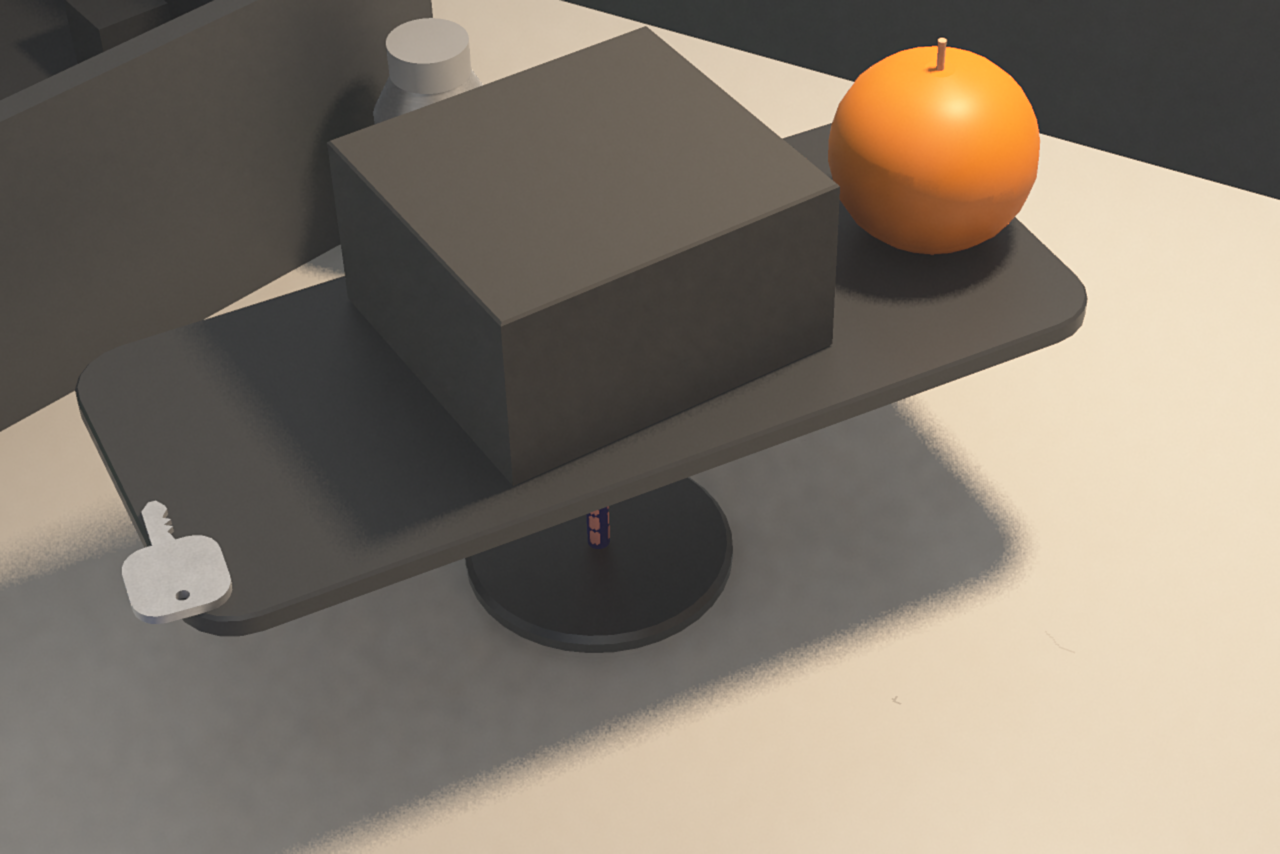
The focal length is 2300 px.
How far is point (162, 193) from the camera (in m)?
0.826
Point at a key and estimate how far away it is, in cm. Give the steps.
Location: (174, 573)
Edges: (122, 573), (217, 545)
Size in pixels = √((217 − 122)² + (573 − 545)²) = 99 px
Actual size ≈ 2.7 cm
Depth = focal length × actual size / size in pixels = 2300 × 2.7 / 99 = 62.7 cm
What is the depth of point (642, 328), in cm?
64.9
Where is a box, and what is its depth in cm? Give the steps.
Location: (585, 248)
Edges: (378, 332), (793, 148)
Size in pixels = √((793 − 378)² + (332 − 148)²) = 454 px
Actual size ≈ 13.9 cm
Depth = focal length × actual size / size in pixels = 2300 × 13.9 / 454 = 70.4 cm
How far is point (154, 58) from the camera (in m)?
0.793
